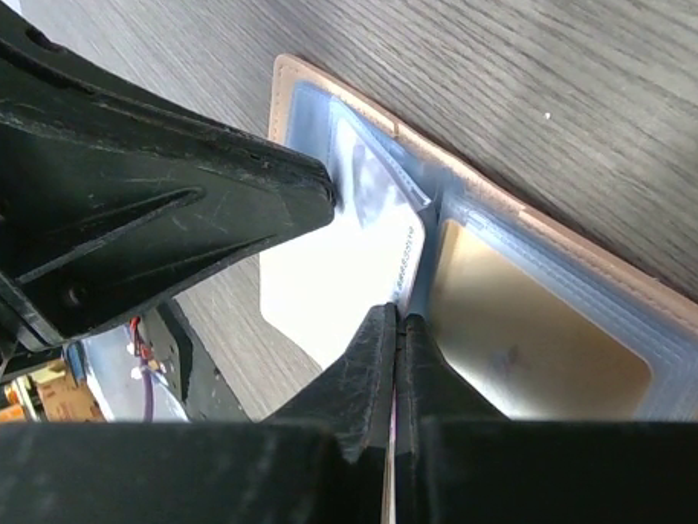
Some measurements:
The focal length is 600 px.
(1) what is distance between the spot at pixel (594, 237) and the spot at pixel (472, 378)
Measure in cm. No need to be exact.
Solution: About 5 centimeters
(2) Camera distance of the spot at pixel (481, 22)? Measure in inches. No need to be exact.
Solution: About 5 inches
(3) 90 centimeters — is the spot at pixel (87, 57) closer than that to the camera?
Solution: Yes
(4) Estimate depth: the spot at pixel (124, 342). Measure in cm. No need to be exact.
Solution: About 57 centimeters
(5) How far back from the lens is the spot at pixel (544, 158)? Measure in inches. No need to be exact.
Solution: About 5 inches
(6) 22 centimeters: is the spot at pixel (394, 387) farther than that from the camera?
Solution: No
